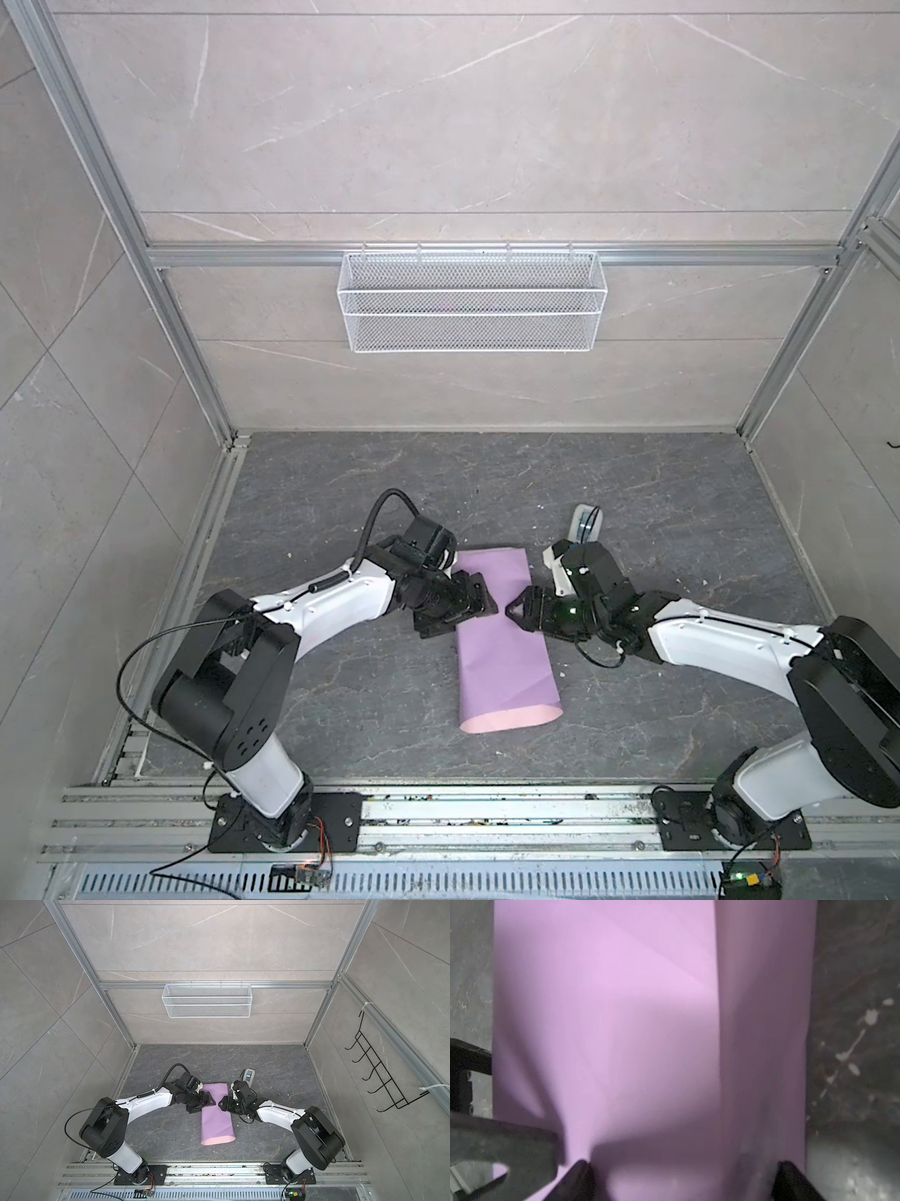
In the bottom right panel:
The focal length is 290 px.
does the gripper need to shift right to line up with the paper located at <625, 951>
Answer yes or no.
No

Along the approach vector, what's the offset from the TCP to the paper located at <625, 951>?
1.5 cm

